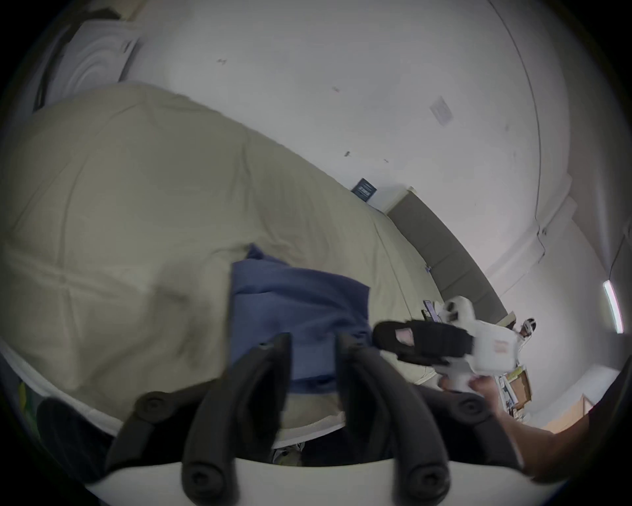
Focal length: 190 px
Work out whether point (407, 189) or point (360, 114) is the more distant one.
Point (407, 189).
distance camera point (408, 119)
Approximately 0.977 m.
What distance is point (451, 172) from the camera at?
Approximately 1.342 m.
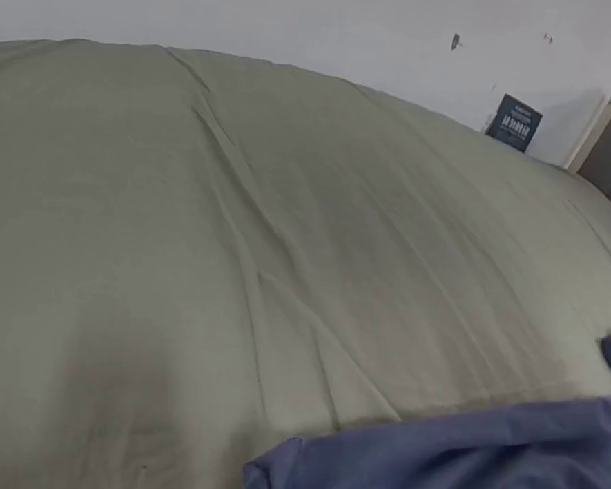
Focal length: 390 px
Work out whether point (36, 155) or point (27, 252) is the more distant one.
Point (36, 155).
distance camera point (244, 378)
Approximately 0.166 m.
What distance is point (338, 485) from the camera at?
Approximately 0.124 m.
